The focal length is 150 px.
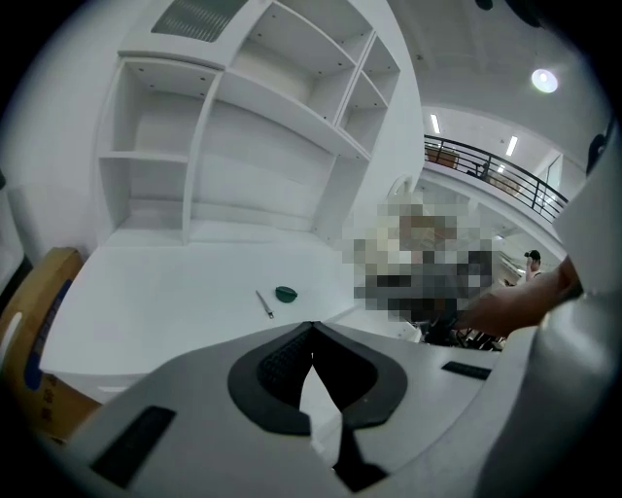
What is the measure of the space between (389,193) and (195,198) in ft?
5.454

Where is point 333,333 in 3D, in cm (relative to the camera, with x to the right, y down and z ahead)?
(1.6, 5.5, 8.9)

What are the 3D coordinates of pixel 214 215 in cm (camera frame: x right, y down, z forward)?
(-42.5, -15.7, 58.2)

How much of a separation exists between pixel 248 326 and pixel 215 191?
57.8 centimetres

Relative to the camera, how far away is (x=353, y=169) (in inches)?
28.46

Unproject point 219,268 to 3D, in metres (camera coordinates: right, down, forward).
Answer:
(-0.241, 0.049, 0.356)

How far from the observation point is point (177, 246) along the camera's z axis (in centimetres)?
35.5

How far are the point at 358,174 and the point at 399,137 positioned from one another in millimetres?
872

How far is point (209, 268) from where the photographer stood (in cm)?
34.0

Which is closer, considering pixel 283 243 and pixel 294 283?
pixel 294 283

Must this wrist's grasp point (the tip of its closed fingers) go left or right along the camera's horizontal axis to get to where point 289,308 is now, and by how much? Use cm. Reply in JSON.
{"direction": "left", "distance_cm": 5.6}

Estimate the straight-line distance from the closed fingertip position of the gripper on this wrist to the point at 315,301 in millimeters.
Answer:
288

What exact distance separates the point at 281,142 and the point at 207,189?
0.396 metres

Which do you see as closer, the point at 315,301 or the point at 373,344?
the point at 373,344

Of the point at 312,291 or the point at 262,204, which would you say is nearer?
the point at 312,291

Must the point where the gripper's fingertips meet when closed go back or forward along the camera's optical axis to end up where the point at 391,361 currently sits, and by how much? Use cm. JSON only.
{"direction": "back", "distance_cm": 6.0}

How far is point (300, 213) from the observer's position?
34.34 inches

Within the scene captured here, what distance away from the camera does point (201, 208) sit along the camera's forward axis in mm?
536

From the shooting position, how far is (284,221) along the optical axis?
82.3 cm

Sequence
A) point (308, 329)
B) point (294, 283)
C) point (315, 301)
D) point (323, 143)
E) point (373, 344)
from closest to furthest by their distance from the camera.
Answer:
point (373, 344), point (308, 329), point (315, 301), point (294, 283), point (323, 143)

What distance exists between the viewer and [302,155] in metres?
0.685

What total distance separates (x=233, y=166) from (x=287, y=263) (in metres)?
0.475

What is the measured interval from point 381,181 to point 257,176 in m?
1.089

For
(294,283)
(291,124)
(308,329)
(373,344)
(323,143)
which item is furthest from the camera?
(323,143)

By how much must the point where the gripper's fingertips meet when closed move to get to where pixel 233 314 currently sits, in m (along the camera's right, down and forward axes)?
(-0.158, 0.074, 0.150)

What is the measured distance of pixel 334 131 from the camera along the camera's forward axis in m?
0.472

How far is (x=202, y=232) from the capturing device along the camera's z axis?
18.28 inches
